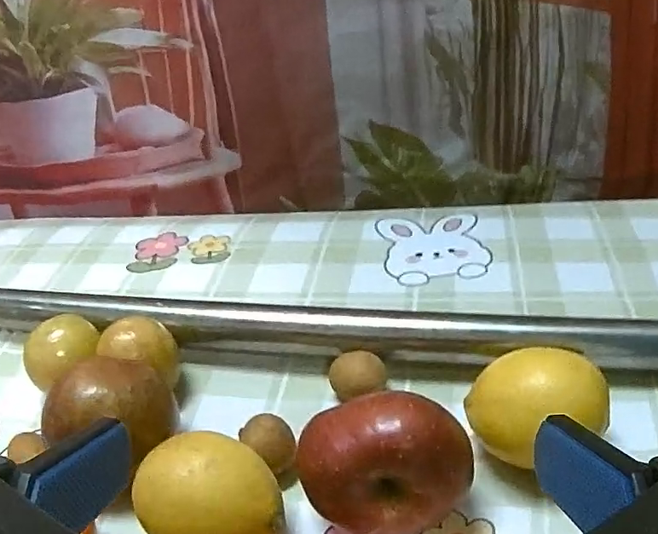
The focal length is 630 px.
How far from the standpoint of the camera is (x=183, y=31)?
62.1 cm

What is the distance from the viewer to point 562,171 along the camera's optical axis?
664mm

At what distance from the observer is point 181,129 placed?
68.7 cm

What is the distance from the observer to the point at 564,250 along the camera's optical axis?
1.373ft

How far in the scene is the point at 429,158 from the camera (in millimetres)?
684

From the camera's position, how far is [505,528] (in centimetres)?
25.2

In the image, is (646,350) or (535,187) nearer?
(646,350)

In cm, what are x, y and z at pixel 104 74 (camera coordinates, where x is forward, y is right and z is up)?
(65.0, -24.8, 21.3)

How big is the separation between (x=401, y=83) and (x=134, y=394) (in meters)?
0.470

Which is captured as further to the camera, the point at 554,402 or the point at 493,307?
the point at 493,307

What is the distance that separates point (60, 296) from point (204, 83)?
34.4 cm

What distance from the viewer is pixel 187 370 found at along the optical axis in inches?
14.23

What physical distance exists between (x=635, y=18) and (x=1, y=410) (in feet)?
2.153

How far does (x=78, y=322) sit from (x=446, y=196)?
46.7 cm

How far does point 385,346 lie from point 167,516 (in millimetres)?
149

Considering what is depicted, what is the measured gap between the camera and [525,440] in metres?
0.257

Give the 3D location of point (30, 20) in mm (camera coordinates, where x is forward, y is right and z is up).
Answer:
(613, -332, 275)

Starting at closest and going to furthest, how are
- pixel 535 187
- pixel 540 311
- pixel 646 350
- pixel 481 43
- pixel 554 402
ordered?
1. pixel 554 402
2. pixel 646 350
3. pixel 540 311
4. pixel 481 43
5. pixel 535 187

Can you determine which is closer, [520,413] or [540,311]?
[520,413]

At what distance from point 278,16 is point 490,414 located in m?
0.482

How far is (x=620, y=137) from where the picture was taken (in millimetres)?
633

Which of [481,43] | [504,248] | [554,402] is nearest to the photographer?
[554,402]

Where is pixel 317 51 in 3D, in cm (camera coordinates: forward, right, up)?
(62.9, -1.2, 22.2)
